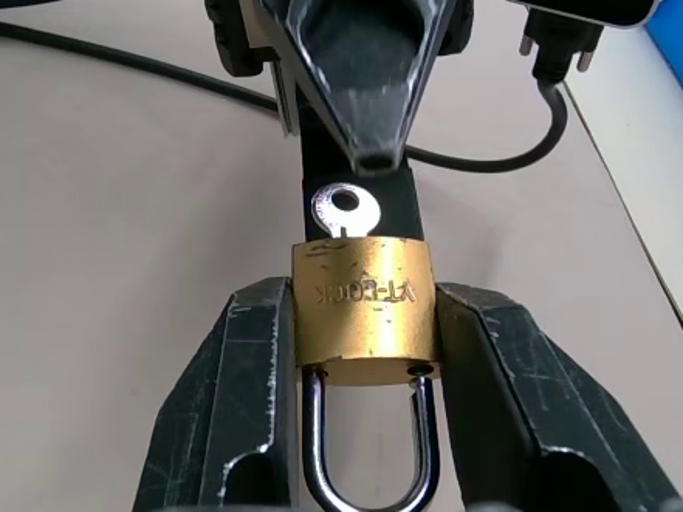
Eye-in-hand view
How much is the distance from the key near <346, 209> to the spot at pixel <37, 443>? A rough figure will do.
4 in

How much is the distance from the brass padlock near <361, 311> to the spot at pixel <6, 13>? A rough figure will do.
9 in

How much is the distance from the spot at pixel <494, 317> to the spot at pixel <445, 167>? A rough figure will do.
9 in

How much is the distance from the spot at pixel <112, 34> to the spot at pixel <285, 297>? A rough figure will do.
9 in

From the camera's point of view, is the key near <346, 209> more than 2 in away?
yes

Need to know the nearer one: the spot at pixel <445, 167> or the brass padlock near <361, 311>.
the brass padlock near <361, 311>

Which sits in front relative to the camera, the spot at pixel <285, 297> or the spot at pixel <112, 34>?
the spot at pixel <285, 297>

Please compare the spot at pixel <494, 317> and the spot at pixel <37, 443> and say which is nearer to the camera.
the spot at pixel <494, 317>

